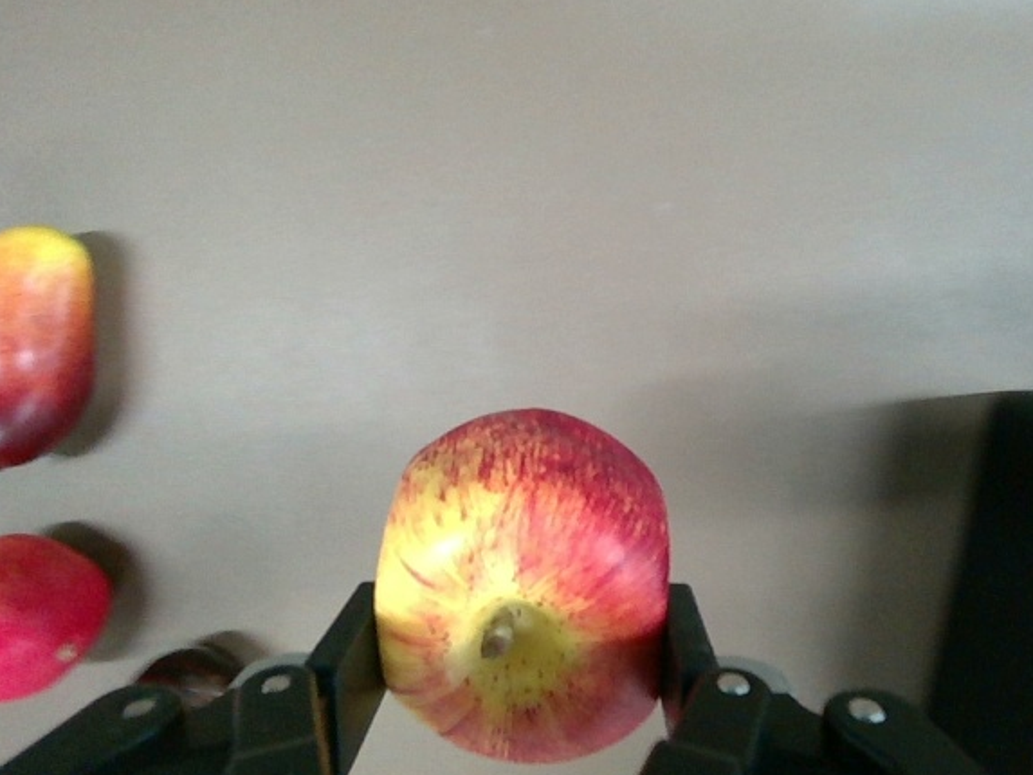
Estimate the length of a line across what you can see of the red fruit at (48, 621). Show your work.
Actual size ≈ 7.0 cm
Opposite edges: (48, 537), (48, 687)
Apparent size = 687 - 537 = 150 px
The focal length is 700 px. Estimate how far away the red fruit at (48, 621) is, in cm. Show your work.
Depth = focal length × actual size / apparent size = 700 × 7.0 / 150 = 32.7 cm
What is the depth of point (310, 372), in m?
0.367
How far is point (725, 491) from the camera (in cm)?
36.4
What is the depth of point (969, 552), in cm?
35.4
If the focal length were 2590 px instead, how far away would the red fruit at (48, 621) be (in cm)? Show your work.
Depth = focal length × actual size / apparent size = 2590 × 7.0 / 150 = 120.9 cm
